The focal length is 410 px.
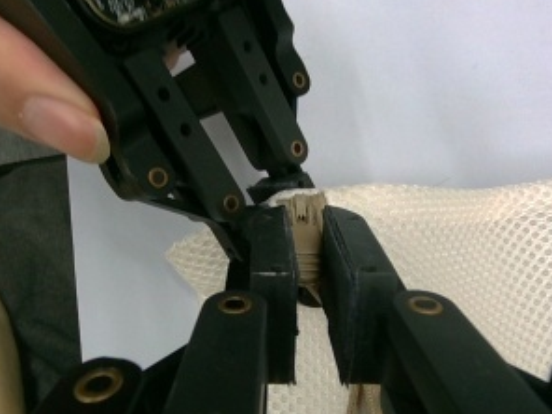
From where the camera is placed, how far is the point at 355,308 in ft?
0.24

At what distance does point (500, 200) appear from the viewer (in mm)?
176

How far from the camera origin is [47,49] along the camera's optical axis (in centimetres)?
9.5

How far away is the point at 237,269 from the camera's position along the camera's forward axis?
0.309ft

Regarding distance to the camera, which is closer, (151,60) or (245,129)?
(151,60)

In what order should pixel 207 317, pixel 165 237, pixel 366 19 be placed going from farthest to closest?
1. pixel 366 19
2. pixel 165 237
3. pixel 207 317

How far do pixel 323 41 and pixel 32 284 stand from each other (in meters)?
0.23

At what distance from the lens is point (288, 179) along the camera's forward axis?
0.14 metres

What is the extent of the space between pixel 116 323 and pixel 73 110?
0.11 meters

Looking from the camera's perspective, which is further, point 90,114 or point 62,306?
point 62,306

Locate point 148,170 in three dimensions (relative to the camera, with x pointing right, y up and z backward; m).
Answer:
(-0.034, 0.010, -0.106)

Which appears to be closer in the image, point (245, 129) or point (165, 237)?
point (245, 129)

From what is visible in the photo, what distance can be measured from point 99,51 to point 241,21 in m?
0.05

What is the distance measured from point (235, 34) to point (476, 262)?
134 millimetres

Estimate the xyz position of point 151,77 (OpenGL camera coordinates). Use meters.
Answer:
(-0.032, 0.034, -0.106)

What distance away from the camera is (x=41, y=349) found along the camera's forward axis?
0.809 feet

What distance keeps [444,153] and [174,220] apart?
13.1cm

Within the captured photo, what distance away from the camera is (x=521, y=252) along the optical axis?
0.567 feet

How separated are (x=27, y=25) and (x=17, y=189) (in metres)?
0.22

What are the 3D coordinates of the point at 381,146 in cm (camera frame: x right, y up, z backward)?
(5.0, 2.9, -19.5)

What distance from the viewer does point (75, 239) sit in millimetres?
183

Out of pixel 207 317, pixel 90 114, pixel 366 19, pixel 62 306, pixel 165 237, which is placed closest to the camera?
pixel 207 317

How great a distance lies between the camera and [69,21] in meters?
0.09
